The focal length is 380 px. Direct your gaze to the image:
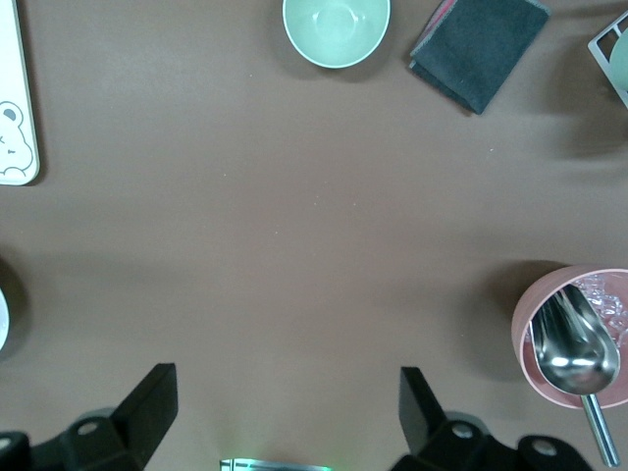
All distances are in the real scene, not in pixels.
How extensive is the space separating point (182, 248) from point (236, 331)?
150 mm

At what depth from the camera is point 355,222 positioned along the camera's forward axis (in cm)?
53.2

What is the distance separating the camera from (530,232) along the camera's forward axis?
0.526 metres

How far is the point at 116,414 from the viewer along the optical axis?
4.50 inches

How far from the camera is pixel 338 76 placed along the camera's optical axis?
1.588 ft

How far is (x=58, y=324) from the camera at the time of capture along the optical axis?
1.937 feet

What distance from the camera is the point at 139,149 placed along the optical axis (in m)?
0.517

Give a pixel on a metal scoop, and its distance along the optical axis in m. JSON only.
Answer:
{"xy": [574, 358], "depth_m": 0.493}

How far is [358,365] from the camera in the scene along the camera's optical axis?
1.932 ft

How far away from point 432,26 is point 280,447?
2.186ft

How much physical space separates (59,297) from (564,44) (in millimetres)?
785

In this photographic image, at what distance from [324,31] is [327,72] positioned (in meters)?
0.046

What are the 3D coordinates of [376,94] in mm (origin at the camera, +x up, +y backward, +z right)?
(184, -488, 77)

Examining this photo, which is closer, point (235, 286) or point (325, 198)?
point (325, 198)

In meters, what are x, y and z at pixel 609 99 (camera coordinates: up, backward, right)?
(0.175, -0.480, 0.374)

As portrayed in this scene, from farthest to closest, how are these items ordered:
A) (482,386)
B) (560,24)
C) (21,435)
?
(482,386), (560,24), (21,435)

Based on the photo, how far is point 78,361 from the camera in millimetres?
607

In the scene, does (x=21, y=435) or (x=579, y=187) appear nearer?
(x=21, y=435)
